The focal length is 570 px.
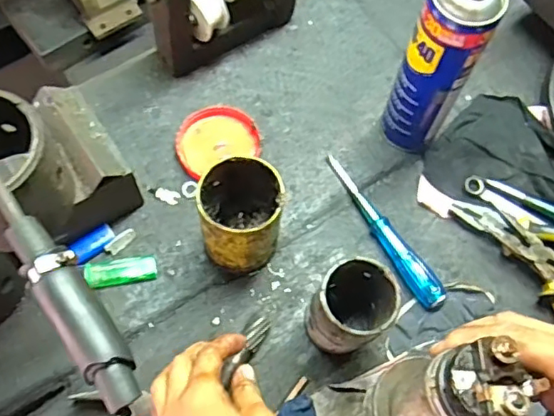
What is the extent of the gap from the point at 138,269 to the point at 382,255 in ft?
0.832

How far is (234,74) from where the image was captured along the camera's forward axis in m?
0.697

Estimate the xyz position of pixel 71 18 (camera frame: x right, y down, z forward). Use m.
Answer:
(-0.324, -0.297, 0.930)

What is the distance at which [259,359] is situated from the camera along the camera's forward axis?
1.819 feet

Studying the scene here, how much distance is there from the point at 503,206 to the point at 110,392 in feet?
1.553

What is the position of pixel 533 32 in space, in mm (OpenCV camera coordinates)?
(326, -221, 745)

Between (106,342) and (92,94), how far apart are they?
0.424 meters

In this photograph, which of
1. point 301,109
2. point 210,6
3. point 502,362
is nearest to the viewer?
point 502,362

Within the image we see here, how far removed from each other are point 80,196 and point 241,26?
29.6cm

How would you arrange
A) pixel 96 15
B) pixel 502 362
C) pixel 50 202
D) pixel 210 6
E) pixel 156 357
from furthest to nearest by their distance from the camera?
1. pixel 96 15
2. pixel 210 6
3. pixel 156 357
4. pixel 50 202
5. pixel 502 362

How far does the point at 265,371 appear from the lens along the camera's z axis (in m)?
0.550

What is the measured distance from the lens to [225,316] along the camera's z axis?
0.569m

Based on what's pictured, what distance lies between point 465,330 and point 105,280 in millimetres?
372

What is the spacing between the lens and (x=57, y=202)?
0.412m

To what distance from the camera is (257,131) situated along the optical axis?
25.66 inches

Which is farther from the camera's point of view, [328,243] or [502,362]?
[328,243]

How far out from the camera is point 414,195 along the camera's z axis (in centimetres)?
63.8

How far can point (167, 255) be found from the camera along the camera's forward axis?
591 millimetres

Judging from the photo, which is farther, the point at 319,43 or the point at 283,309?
the point at 319,43

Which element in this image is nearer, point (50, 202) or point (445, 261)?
point (50, 202)

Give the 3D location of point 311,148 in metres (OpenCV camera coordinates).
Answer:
(0.040, -0.067, 0.658)

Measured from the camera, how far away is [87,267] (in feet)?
1.886

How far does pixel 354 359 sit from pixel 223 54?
39.2 centimetres
